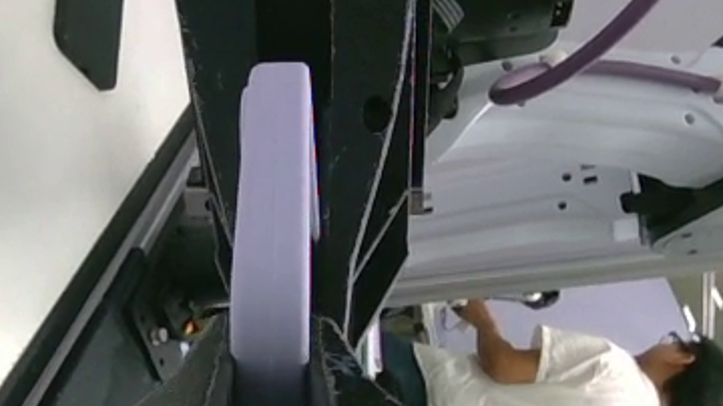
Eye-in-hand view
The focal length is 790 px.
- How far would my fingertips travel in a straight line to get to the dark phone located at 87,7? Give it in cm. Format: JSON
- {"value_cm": 42.6}
